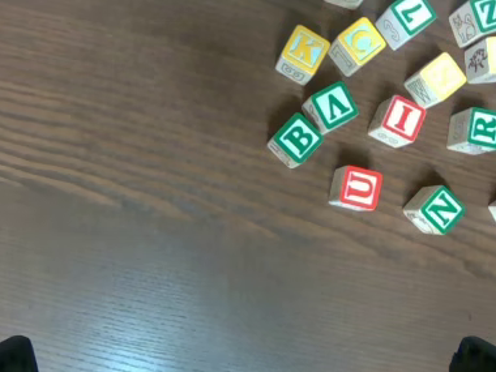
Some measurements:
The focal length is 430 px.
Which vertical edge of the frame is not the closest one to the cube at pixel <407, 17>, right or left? Left
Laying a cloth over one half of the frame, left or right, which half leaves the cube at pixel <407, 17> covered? Right
